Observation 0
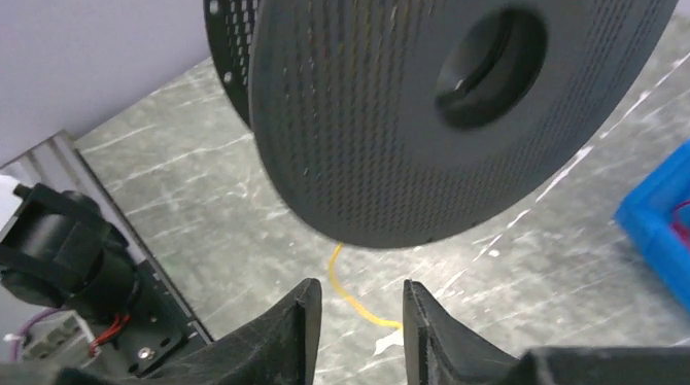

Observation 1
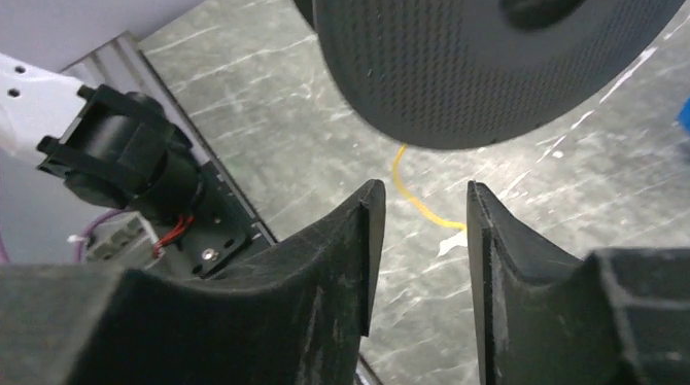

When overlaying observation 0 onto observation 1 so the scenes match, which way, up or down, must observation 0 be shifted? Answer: up
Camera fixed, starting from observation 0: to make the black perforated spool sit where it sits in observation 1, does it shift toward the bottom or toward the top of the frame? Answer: toward the top
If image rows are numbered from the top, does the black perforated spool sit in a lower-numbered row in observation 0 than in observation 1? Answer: no
